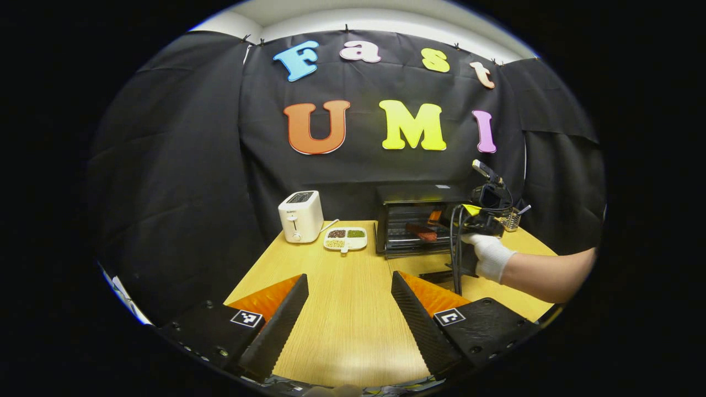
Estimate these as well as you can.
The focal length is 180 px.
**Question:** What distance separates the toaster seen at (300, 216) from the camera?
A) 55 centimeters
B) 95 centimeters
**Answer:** A

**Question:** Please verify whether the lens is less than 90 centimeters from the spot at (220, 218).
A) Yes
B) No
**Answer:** A

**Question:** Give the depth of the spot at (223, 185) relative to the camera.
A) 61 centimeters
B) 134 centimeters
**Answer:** A

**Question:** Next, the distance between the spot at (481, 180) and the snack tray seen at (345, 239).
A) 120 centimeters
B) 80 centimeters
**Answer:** B

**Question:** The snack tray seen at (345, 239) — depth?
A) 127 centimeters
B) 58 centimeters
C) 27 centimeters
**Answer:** B

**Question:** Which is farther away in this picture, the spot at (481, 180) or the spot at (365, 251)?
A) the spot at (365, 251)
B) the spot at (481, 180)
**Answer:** B

